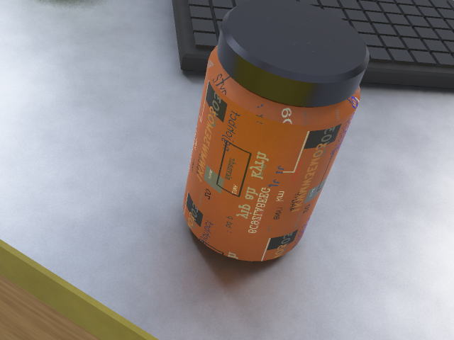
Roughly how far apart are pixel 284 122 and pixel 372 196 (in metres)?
0.139

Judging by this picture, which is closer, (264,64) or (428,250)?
(264,64)

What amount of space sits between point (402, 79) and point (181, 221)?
0.736 feet

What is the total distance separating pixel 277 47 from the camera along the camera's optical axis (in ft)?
0.694

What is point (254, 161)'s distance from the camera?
0.746 feet

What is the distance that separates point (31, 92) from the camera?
1.128 feet

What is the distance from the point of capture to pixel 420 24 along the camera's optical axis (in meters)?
0.468

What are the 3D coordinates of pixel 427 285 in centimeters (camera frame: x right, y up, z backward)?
(10.4, -6.0, -28.8)

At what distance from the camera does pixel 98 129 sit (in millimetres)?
330

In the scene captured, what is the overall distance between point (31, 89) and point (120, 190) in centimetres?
10.1

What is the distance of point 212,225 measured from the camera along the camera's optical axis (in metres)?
0.263

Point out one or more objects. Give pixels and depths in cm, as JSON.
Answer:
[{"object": "jar", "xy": [270, 125], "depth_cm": 21.3}]

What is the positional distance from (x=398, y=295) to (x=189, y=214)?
0.114 metres

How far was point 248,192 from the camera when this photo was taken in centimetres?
24.0

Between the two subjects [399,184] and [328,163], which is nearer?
[328,163]

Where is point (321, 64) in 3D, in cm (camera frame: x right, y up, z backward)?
(3.6, 4.0, -20.8)

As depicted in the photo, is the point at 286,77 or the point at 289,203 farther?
the point at 289,203

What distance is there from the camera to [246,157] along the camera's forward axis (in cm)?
22.8
